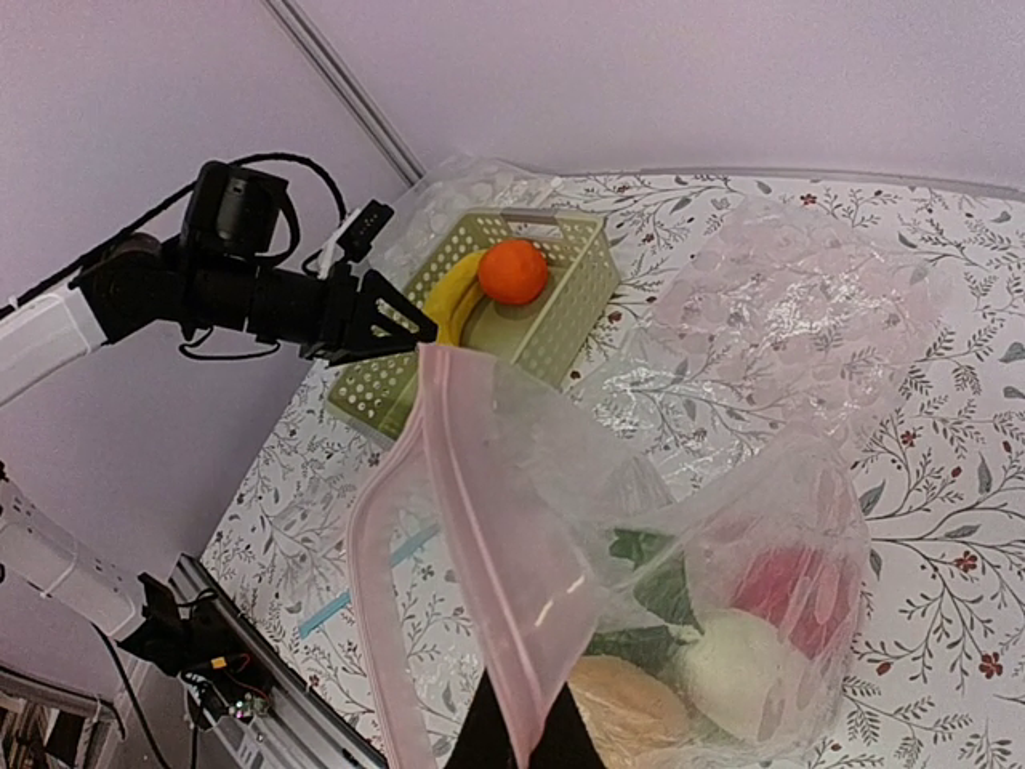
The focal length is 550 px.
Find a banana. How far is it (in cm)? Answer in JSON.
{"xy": [454, 297], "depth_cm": 60.0}
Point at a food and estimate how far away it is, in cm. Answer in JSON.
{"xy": [514, 268], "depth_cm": 57.0}
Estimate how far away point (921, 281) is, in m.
0.394
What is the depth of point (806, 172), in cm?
52.9
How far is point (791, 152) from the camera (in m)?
0.532
